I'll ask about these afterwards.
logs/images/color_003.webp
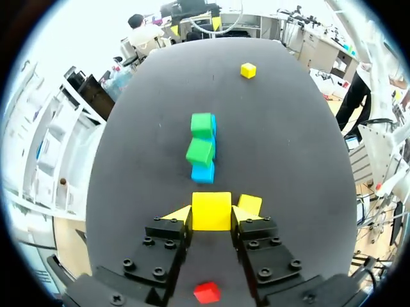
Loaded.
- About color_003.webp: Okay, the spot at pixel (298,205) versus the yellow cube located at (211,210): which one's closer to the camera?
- The yellow cube located at (211,210)
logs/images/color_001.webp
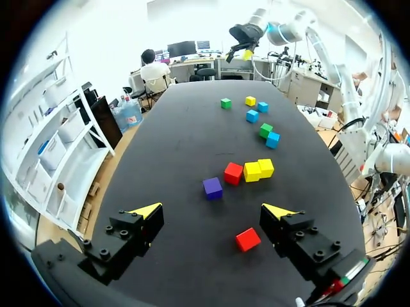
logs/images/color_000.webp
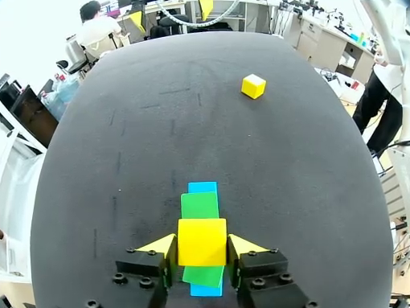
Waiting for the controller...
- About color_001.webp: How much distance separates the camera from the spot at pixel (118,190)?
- Roughly 276 millimetres
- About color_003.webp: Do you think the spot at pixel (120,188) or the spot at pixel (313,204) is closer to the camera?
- The spot at pixel (313,204)
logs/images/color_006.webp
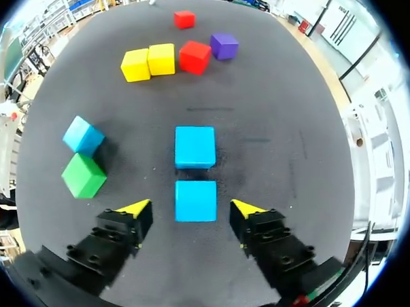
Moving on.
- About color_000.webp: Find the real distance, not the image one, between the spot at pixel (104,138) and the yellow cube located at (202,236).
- Roughly 247 millimetres
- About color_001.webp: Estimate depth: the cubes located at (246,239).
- Roughly 176 millimetres
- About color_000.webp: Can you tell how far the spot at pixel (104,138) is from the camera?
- Roughly 257 millimetres
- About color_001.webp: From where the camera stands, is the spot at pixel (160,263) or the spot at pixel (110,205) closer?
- The spot at pixel (160,263)
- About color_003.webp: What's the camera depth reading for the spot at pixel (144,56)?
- Roughly 1462 millimetres
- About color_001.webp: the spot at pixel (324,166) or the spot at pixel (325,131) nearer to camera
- The spot at pixel (324,166)
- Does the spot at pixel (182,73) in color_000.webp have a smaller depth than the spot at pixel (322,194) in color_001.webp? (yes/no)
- No
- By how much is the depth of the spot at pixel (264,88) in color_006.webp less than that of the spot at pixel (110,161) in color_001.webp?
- 1217 millimetres
